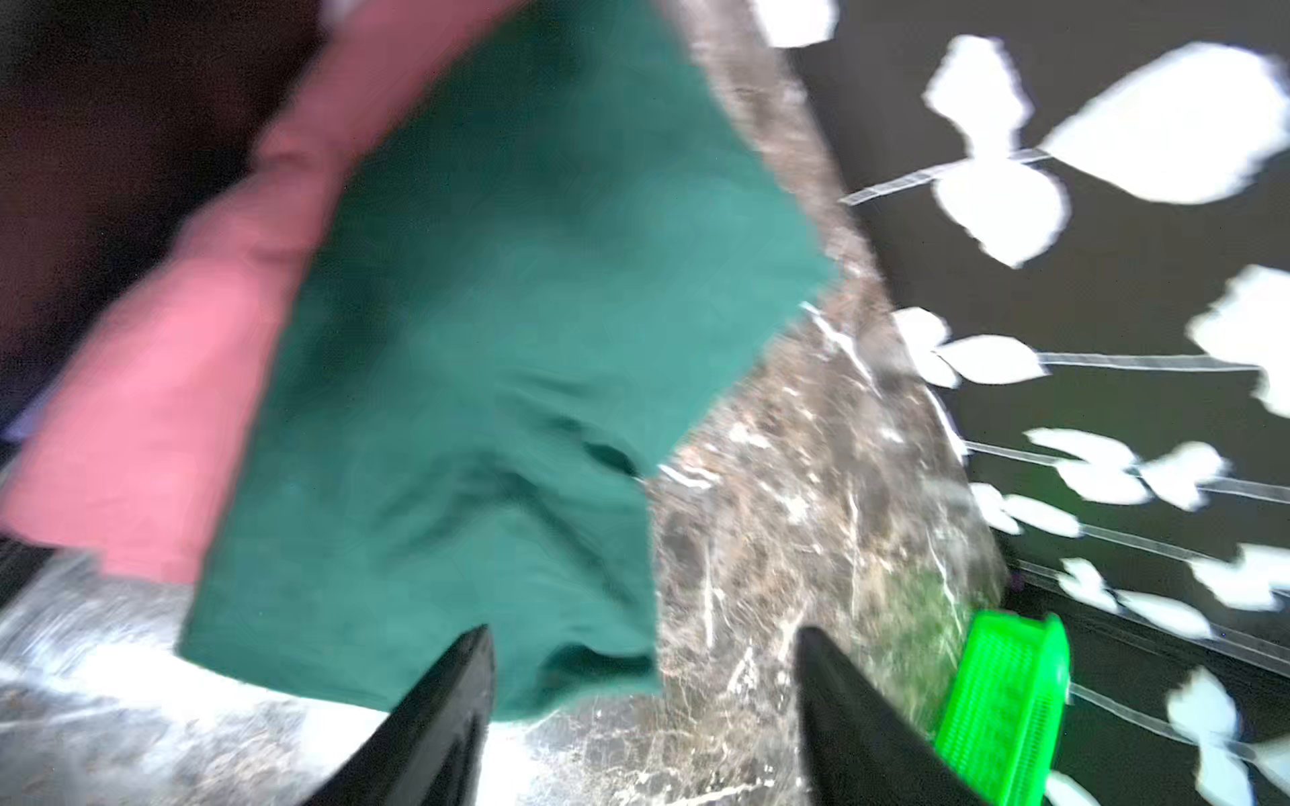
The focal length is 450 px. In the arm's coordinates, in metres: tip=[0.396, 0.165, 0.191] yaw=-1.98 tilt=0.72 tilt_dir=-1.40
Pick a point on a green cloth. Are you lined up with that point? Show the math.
Green cloth: pixel (522, 350)
Spot straight below the gripper: (488, 514)
Offset right in the image: about 0.012 m
Offset up in the image: about 0.058 m
Image right, in the arm's axes = (cos(yaw), sin(yaw)) = (cos(-1.98), sin(-1.98)) = (-0.398, -0.917)
Image up, in the arm's axes = (-sin(yaw), cos(yaw)) = (0.917, -0.398)
Move = offset right * image right + offset up * image up = 0.012 * (-0.398, -0.917) + 0.058 * (0.917, -0.398) = (0.048, -0.034) m
New position = tip + move = (0.396, 0.165) + (0.048, -0.034) = (0.444, 0.131) m
Length of the move = sqrt(0.048^2 + (-0.034)^2) = 0.059 m
Lined up (within 0.02 m)? 0.059 >= 0.02, so no
